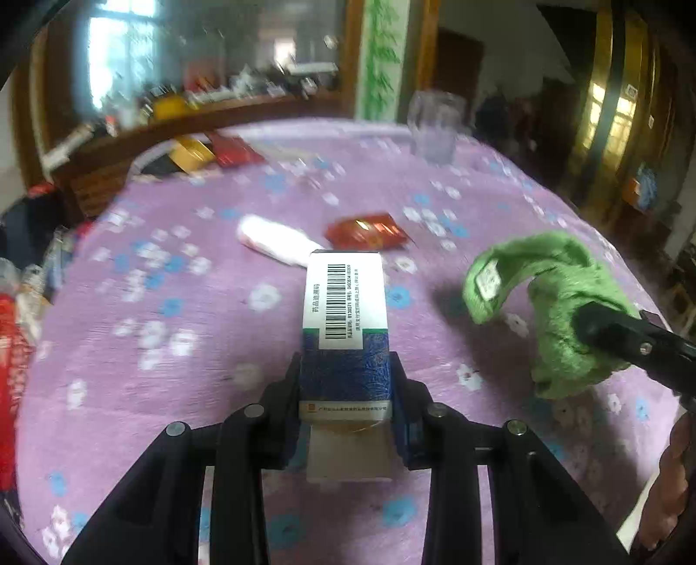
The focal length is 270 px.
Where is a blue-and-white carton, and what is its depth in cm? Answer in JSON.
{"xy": [344, 330], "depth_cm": 10.5}
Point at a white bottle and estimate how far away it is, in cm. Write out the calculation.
Location: (274, 241)
Edges: (271, 258), (284, 225)
Apparent size = √((284 - 271)² + (258 - 225)²) = 35 px
True size ≈ 3.1 cm
Depth = focal length × true size / apparent size = 270 × 3.1 / 35 = 23.9 cm
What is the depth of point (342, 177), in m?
0.37
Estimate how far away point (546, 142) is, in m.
1.97
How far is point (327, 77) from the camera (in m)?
0.66
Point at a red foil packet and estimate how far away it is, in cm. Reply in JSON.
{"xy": [368, 230], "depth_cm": 23.3}
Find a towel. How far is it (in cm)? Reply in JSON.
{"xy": [561, 304], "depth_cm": 9.8}
